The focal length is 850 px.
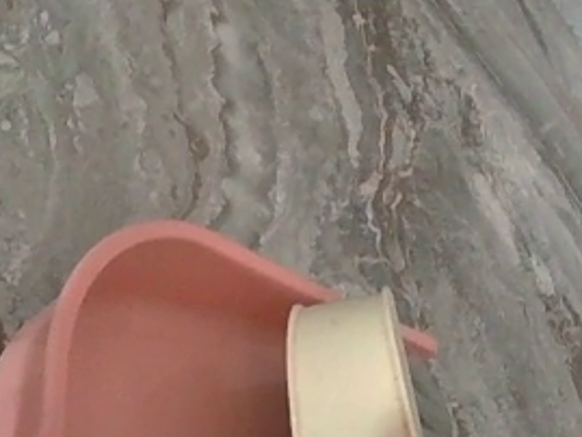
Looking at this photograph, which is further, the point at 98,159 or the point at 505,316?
the point at 505,316

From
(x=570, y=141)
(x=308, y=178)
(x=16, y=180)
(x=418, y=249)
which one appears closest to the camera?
(x=16, y=180)

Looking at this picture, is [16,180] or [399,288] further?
[399,288]

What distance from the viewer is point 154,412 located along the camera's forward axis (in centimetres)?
18.3

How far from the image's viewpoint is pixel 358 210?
26.7cm

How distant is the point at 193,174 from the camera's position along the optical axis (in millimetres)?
224

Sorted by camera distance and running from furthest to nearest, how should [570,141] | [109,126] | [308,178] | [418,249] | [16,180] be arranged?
1. [570,141]
2. [418,249]
3. [308,178]
4. [109,126]
5. [16,180]

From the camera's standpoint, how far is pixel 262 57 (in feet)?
0.88

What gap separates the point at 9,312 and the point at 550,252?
23.6 cm

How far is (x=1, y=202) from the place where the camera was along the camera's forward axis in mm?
182

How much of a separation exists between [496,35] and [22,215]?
28.2 cm

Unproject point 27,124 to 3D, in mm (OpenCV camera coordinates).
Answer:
(-60, -22, 195)

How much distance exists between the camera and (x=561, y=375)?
308 mm

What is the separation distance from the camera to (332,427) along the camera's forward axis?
0.535 ft

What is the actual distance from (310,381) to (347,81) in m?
0.15

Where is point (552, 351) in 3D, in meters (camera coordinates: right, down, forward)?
(0.096, 0.049, 0.310)

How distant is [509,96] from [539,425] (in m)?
0.16

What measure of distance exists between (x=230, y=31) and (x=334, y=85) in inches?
1.75

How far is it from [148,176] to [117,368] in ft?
0.17

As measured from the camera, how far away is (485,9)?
0.41m

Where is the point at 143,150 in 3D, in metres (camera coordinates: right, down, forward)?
(-0.037, -0.017, 0.216)

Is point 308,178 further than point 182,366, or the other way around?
point 308,178

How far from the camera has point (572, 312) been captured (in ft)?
1.09
